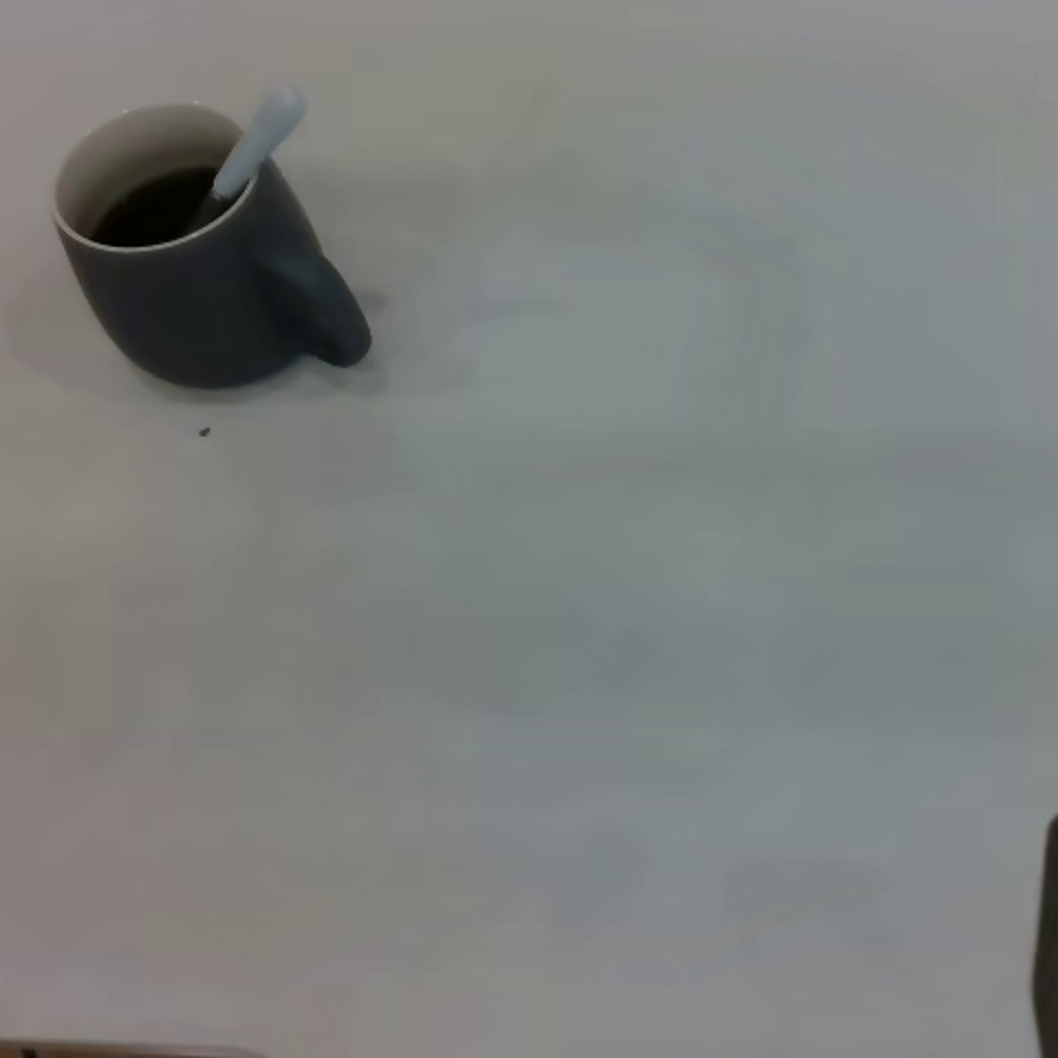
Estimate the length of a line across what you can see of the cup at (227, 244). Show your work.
Actual span ~ 9.2 cm
Edge pixels: (101, 319), (298, 203)
Span in pixels = sqrt((298 - 101)**2 + (319 - 203)**2) = 229 px
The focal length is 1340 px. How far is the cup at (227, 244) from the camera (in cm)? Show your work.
Distance from the camera = focal length * actual span / span in pixels = 1340 * 9.2 / 229 = 53.8 cm
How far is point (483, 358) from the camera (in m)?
0.59
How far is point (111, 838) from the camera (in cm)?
48.4
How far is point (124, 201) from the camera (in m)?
0.56
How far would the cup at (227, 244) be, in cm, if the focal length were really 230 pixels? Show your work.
Distance from the camera = focal length * actual span / span in pixels = 230 * 9.2 / 229 = 9.2 cm
